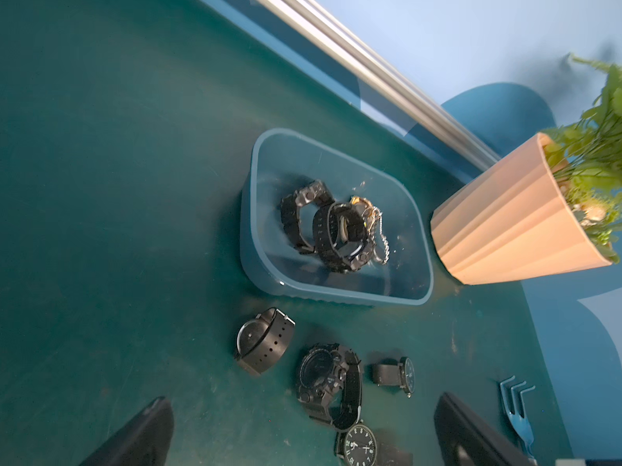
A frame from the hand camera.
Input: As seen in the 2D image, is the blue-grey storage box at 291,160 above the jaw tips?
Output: Yes
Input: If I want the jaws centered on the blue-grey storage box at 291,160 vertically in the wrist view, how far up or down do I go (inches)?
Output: Up by 1.2 inches
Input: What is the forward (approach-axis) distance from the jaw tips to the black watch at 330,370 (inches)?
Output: ~3.8 inches
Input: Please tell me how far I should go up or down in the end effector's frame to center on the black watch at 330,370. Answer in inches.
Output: Down by 4.3 inches
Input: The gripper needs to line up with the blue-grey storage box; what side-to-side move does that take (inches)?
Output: Left by 0.6 inches
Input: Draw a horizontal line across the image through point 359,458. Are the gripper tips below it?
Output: No
